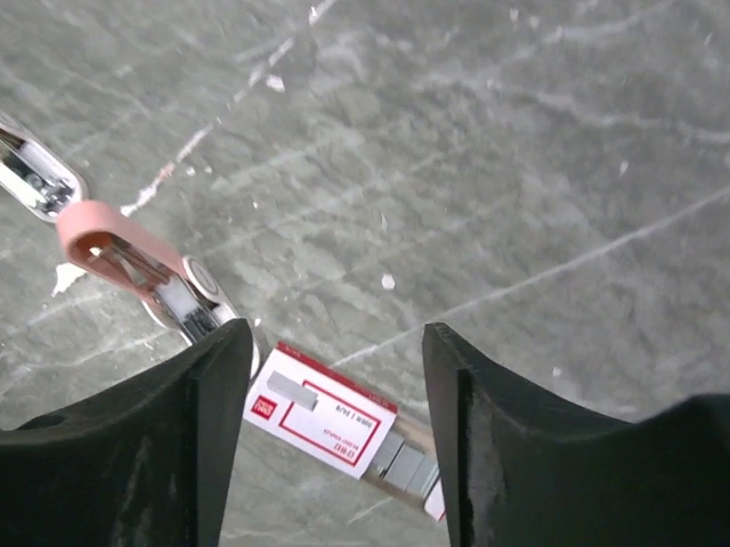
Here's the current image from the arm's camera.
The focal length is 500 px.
Of point <284, 450> and point <570, 512>, which is a longer way from the camera?
Ranking point <284, 450> and point <570, 512> by depth, the farther comes out as point <284, 450>.
Along the viewing direction, how far away is point <642, 73> in cm?
The distance from the camera to point <642, 73> is 24.6 centimetres.
Say how far point <635, 68> is from point <120, 375>. Report lengths in cm.
As the crow flies, point <635, 68> to point <120, 375> is 30.0 centimetres.
camera to point <120, 375> distance pls
Report lengths in cm.
The depth of point <120, 375> is 24.7 centimetres.
What's the distance from my viewpoint to point <354, 438> in cm?
The depth of point <354, 438> is 24.0 centimetres.
